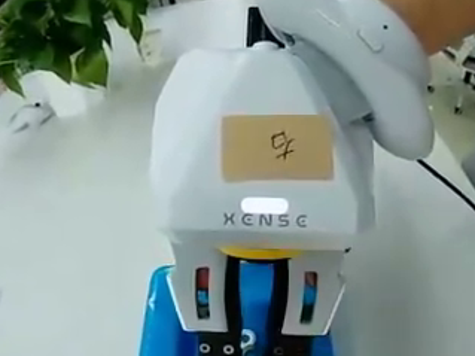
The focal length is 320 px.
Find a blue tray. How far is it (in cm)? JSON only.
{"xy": [169, 349], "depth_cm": 21.2}
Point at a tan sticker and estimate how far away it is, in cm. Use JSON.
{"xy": [262, 146], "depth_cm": 6.9}
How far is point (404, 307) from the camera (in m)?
0.238
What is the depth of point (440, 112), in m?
1.794
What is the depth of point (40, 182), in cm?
39.4
